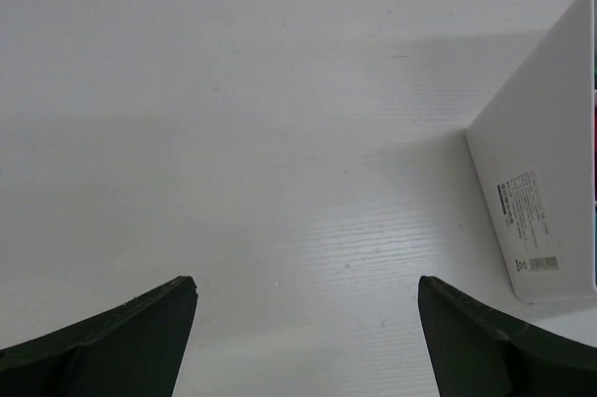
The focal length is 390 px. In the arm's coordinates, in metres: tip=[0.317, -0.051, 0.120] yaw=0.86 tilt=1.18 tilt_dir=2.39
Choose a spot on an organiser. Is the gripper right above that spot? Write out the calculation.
Organiser: at (556, 180)
Where the gripper would land: (293, 314)
Offset right in the image ~ 0.144 m
Offset up in the image ~ 0.067 m
Image right, in the arm's axes = (cos(yaw), sin(yaw)) = (cos(0.86), sin(0.86)) = (0.652, 0.758)
Image up, in the arm's axes = (-sin(yaw), cos(yaw)) = (-0.758, 0.652)
Move = offset right * image right + offset up * image up = 0.144 * (0.652, 0.758) + 0.067 * (-0.758, 0.652) = (0.043, 0.153) m
Target = tip + move = (0.317, -0.051) + (0.043, 0.153) = (0.360, 0.102) m
Distance to move = sqrt(0.043**2 + 0.153**2) = 0.159 m
Lined up (within 0.02 m)? 0.159 >= 0.02, so no
